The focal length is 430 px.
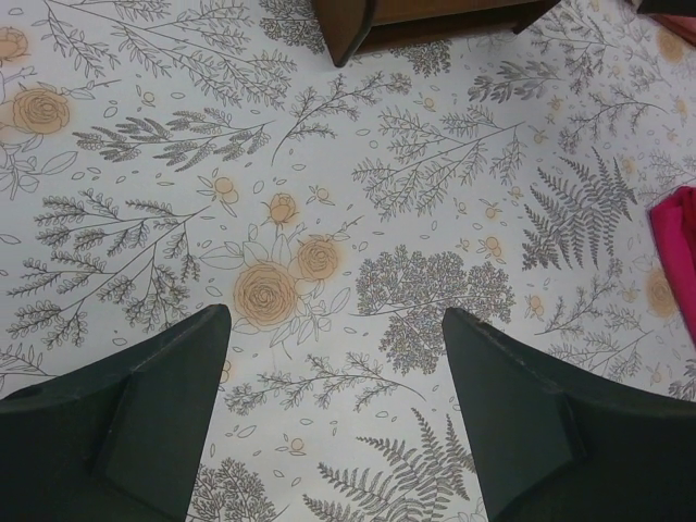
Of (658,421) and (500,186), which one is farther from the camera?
(500,186)

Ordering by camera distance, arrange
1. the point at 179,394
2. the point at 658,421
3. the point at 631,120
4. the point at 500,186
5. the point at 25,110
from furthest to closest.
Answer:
1. the point at 631,120
2. the point at 500,186
3. the point at 25,110
4. the point at 179,394
5. the point at 658,421

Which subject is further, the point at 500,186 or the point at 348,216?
the point at 500,186

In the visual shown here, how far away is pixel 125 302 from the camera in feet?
0.771

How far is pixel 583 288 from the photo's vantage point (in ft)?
1.167

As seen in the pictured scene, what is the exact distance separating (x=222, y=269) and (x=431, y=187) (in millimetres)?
162

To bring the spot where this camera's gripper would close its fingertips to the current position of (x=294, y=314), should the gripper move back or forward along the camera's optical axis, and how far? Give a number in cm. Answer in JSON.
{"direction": "forward", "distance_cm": 11.8}

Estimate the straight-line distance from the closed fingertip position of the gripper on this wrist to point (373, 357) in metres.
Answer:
0.142

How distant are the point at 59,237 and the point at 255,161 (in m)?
0.118

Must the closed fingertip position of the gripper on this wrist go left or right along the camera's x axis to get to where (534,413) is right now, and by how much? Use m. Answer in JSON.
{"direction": "right", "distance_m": 0.039}

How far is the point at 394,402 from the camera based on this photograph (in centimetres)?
28.3

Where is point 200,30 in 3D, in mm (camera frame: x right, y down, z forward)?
(-88, -149, 269)

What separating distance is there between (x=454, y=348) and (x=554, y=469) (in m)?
0.065

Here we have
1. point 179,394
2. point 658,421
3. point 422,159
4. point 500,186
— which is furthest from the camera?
point 500,186

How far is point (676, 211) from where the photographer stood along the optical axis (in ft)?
1.289

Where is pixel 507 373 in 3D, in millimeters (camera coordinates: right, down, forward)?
(38, 24, 95)

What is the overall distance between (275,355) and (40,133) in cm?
18.0

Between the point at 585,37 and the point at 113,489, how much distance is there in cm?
49.2

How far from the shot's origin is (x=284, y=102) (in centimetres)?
28.3

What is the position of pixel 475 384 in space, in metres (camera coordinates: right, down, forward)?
(0.037, 0.033, 0.117)

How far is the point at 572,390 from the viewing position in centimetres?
7.7

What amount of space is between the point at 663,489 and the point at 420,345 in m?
0.243

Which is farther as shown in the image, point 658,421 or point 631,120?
point 631,120

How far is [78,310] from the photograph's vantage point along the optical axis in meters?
0.227

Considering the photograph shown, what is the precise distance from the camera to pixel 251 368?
254mm

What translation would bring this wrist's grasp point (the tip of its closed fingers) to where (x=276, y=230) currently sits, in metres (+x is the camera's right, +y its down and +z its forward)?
(-0.038, -0.040, 0.121)

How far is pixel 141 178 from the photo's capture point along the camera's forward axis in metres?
0.246
